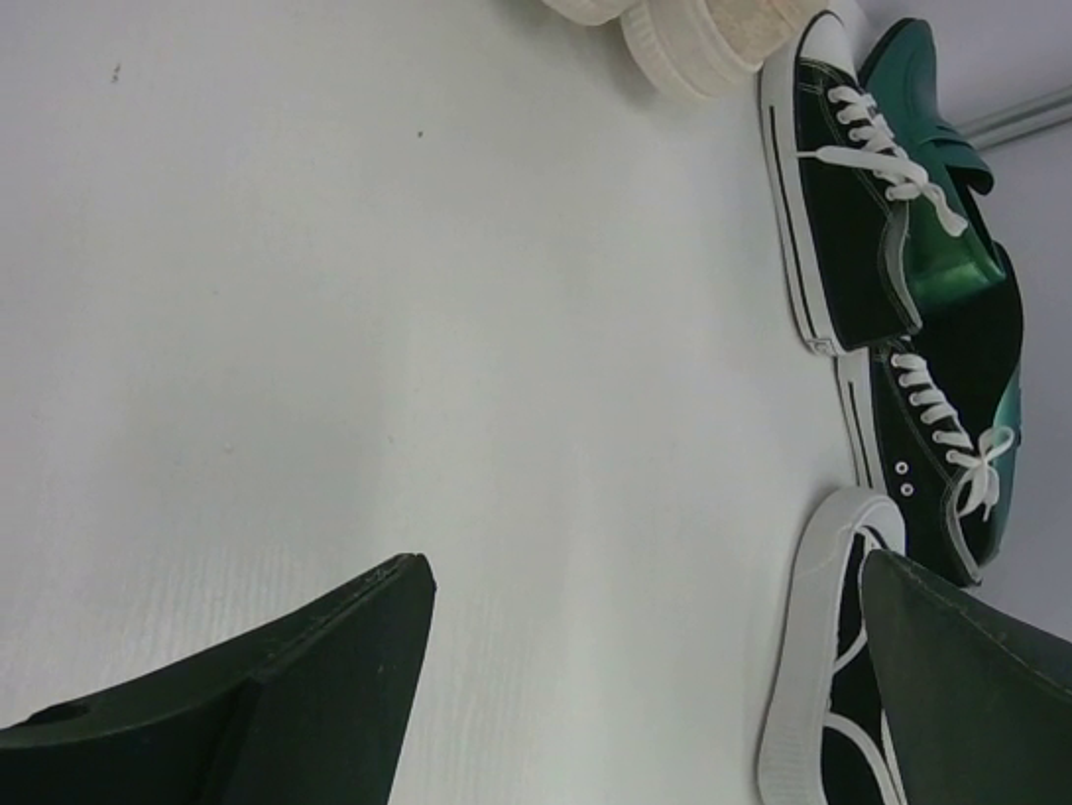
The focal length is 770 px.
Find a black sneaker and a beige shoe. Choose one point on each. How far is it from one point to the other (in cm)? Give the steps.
Black sneaker: pixel (846, 185), depth: about 53.2 cm
Beige shoe: pixel (697, 48), depth: about 37.7 cm
Offset in the image plane: about 11.6 cm
Depth offset = 53.2 - 37.7 = 15.5 cm
Straight-line distance = sqrt(offset in the image plane^2 + depth offset^2) = sqrt(11.6^2 + 15.5^2) = 19.4 cm
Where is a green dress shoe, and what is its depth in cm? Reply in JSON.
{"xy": [947, 266], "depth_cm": 61.8}
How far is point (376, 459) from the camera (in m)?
0.28
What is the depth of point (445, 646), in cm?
30.1
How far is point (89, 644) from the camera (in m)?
0.21
